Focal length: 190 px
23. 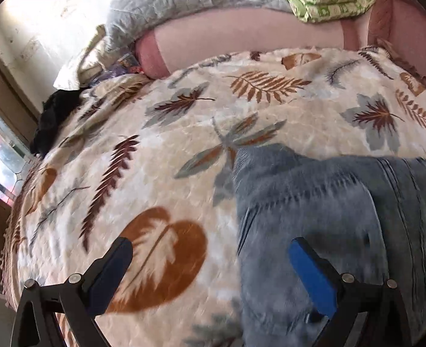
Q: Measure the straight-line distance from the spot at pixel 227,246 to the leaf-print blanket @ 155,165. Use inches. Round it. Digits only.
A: 6
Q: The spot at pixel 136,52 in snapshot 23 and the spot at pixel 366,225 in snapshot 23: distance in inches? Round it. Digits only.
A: 28
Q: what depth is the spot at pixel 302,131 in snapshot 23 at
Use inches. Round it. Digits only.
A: 9
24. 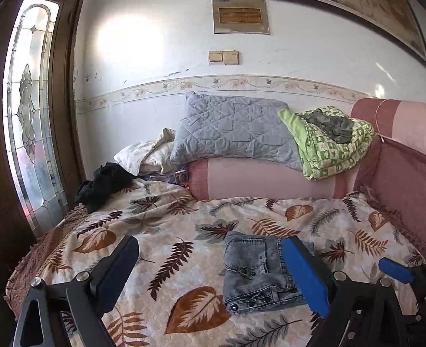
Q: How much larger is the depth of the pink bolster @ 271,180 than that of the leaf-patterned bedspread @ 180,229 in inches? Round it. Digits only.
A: 8
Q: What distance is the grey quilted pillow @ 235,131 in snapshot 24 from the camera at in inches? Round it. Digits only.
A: 31
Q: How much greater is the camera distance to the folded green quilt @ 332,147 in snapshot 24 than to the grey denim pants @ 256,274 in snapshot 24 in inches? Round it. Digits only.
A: 11
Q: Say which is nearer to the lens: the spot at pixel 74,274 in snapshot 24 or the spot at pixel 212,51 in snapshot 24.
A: spot at pixel 74,274 in snapshot 24
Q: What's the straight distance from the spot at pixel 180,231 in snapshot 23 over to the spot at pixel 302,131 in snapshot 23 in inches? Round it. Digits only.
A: 8
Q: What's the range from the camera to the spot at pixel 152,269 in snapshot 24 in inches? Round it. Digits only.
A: 16
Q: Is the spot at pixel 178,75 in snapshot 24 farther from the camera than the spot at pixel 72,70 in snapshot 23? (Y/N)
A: Y.
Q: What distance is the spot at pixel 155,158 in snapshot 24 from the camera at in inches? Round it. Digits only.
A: 33
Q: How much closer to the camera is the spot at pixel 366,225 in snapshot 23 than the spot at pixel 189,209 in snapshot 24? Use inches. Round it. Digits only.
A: 25
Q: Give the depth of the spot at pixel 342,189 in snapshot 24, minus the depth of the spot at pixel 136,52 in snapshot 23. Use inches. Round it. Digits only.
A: 11
